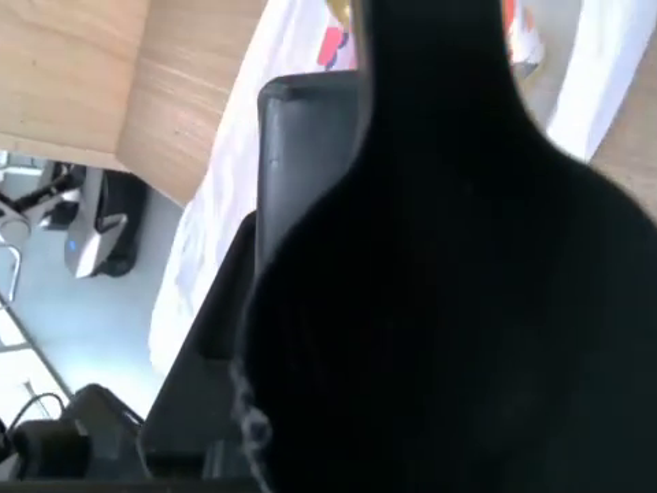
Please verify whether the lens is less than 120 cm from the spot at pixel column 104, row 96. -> Yes
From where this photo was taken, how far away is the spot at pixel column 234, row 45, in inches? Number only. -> 17.3
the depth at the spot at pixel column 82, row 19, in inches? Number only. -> 18.7
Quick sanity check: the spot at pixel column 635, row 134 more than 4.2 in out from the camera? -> Yes
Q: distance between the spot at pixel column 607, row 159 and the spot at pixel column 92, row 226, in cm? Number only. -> 171.7
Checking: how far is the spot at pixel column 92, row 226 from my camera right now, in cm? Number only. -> 162.2
